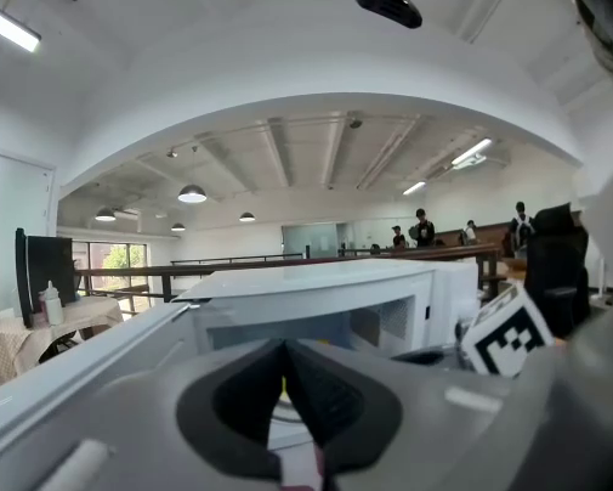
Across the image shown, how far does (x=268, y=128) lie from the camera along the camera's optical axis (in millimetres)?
2915

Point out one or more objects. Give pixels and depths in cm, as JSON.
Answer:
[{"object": "vaulted ceiling", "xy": [288, 139], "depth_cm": 339.4}]

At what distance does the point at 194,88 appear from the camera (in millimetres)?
1092

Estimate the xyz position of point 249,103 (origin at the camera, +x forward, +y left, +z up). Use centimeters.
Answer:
(110.2, 38.0, 104.0)

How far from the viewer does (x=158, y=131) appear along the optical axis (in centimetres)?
110.3

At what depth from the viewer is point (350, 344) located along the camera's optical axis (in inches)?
16.25

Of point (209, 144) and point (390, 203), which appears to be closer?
point (209, 144)

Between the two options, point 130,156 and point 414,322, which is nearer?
point 414,322

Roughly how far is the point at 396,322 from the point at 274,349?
0.855 feet

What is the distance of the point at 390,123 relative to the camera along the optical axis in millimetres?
3002

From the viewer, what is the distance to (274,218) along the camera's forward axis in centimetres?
499.8

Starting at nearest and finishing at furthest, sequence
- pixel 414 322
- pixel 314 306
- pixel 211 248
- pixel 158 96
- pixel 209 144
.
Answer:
1. pixel 314 306
2. pixel 414 322
3. pixel 158 96
4. pixel 209 144
5. pixel 211 248

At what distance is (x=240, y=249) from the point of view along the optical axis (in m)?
4.761

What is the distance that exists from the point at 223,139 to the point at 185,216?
2.882 meters

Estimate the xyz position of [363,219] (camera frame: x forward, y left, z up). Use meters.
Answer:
(5.179, -1.625, 0.739)

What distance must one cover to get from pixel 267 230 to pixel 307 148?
7.547 ft

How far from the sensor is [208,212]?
15.563 ft

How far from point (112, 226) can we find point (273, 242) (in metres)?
4.240
